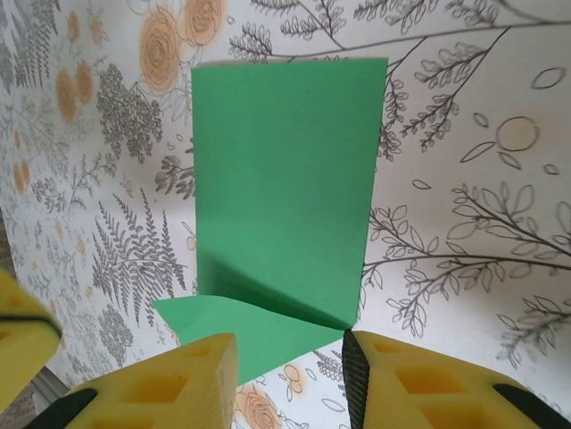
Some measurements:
How far ahead, along the approach direction, is the paper @ (285, 179) from the gripper fingers (cm)? Roughly is fine. Say it as you would aloud.
Answer:
Six centimetres.
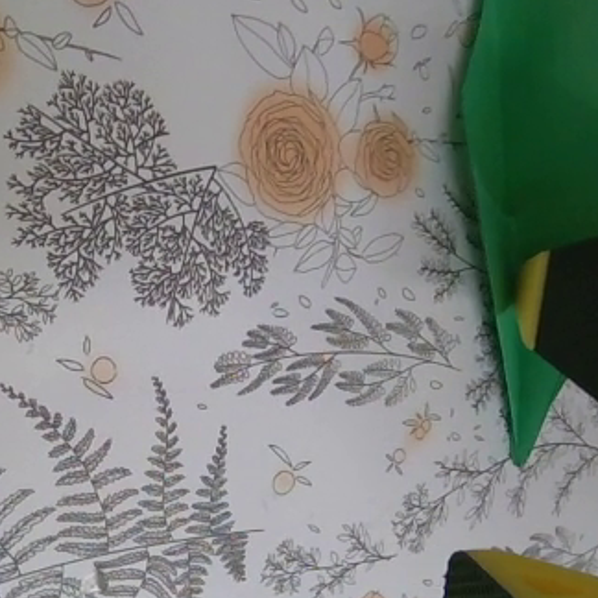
How far ahead, along the approach direction, is the plane @ (571, 80) from the gripper fingers (cm)? Roughly is fine. Say it as you would aloud.
Answer:
Twenty-one centimetres.
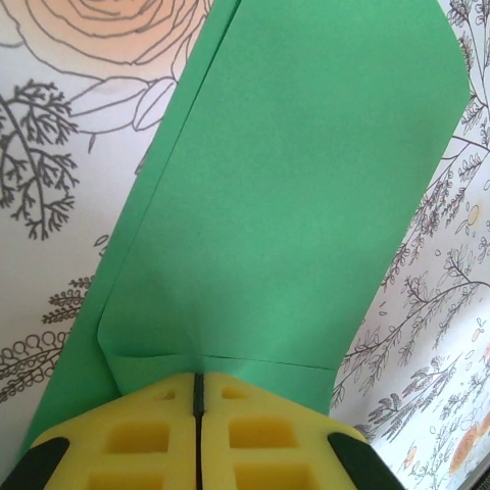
How far ahead, along the approach direction, is the paper @ (289, 204) from the gripper fingers (cm)? Roughly is fine. Say it as you would aloud.
Answer:
Two centimetres.
